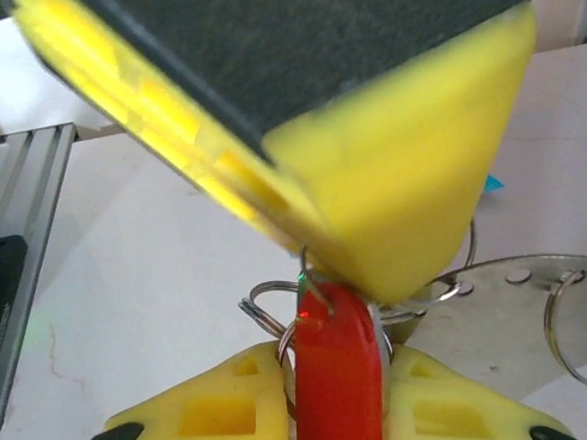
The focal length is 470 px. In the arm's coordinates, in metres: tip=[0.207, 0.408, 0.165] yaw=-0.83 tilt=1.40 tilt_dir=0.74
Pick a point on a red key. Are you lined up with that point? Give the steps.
Red key: pixel (338, 409)
Going straight down, the gripper lands: below the picture
Gap right in the picture: about 0.001 m
Gap up in the picture: about -0.020 m, ignoring height (the point only appears above the landing spot because of the viewpoint)
Picture right, in the arm's axes = (cos(yaw), sin(yaw)) = (cos(-0.83), sin(-0.83)) = (0.675, -0.738)
Picture up, in the arm's axes = (-sin(yaw), cos(yaw)) = (0.738, 0.675)
Move = gap right * picture right + gap up * picture up = 0.001 * (0.675, -0.738) + (-0.020) * (0.738, 0.675) = (-0.014, -0.014) m
Target = tip + move = (0.207, 0.408) + (-0.014, -0.014) = (0.193, 0.394) m
Length of the move = sqrt((-0.014)^2 + (-0.014)^2) = 0.01980 m
Lined up (within 0.02 m)? 0.01980 < 0.02, so yes
